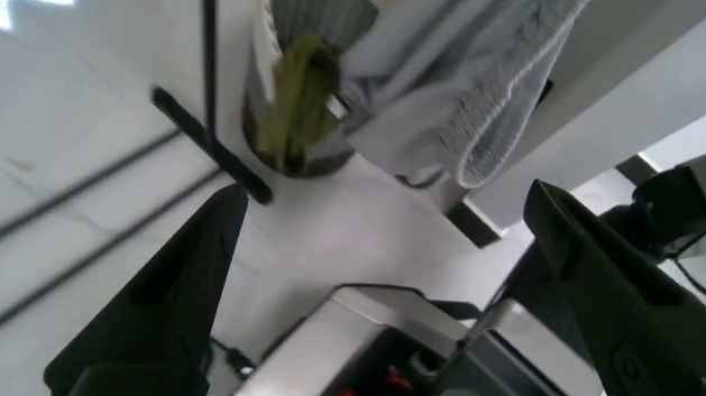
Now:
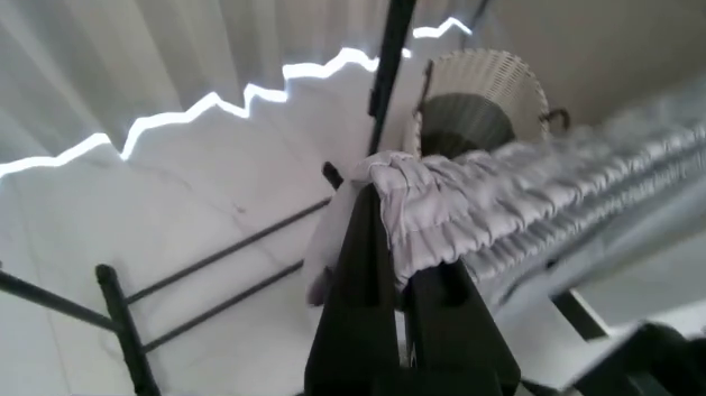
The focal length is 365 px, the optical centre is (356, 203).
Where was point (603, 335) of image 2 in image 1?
[496, 239]
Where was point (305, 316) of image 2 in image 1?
hidden
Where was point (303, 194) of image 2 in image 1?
[128, 134]
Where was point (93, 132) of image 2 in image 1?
out of view
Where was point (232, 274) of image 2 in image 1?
[26, 260]
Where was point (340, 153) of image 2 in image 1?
[175, 76]
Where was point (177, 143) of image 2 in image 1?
out of view
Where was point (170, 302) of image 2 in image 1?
out of view
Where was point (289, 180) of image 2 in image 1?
[101, 116]
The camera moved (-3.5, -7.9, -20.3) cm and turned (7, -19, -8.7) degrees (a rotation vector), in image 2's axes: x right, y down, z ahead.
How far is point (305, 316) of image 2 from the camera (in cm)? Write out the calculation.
In image 1: hidden, so can't triangulate
Depth by eye ≈ 100.9 cm
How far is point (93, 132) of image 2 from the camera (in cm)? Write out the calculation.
In image 1: out of view, so can't triangulate
Depth by eye ≈ 115.9 cm
